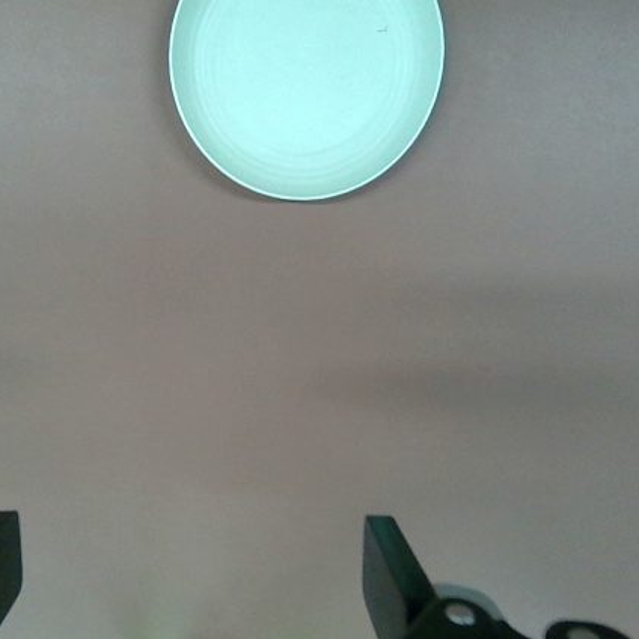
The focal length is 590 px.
Q1. Estimate depth: the plate at (308, 53). I need it in cm.
A1. Approximately 49.3 cm

Q2. How far do I need to slide sideways to line up with the plate at (308, 53) in cm?
A2. 7.6 cm to the right

Q3. in the cam frame, jaws up or down toward the plate at (308, 53)
A3. Up

